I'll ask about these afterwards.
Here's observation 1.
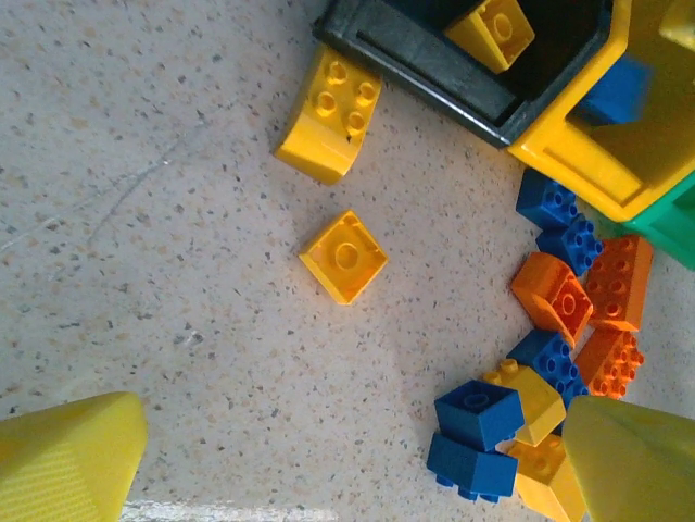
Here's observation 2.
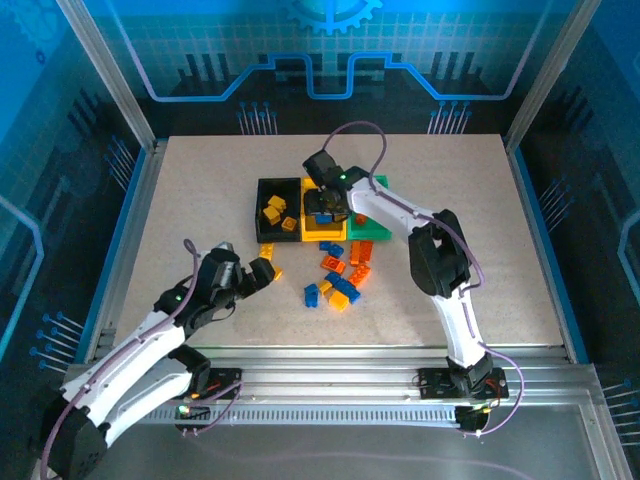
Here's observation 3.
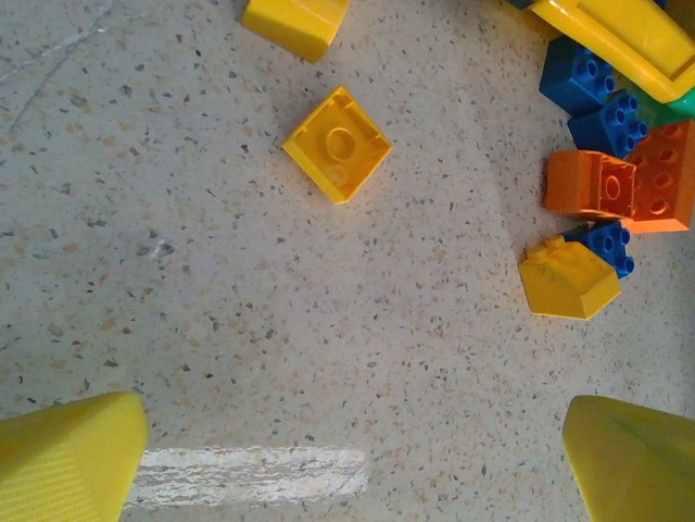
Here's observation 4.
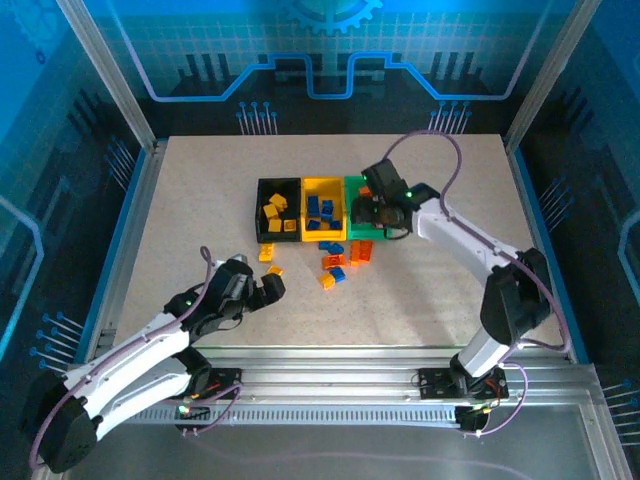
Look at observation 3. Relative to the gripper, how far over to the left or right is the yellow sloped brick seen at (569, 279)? right by 4.1 inches
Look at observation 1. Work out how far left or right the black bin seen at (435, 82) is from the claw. right by 1.5 inches
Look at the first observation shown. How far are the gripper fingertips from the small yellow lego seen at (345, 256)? around 4.2 inches
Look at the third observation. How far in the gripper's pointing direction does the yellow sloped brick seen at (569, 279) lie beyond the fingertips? around 4.4 inches
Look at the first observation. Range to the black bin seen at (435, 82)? around 7.8 inches
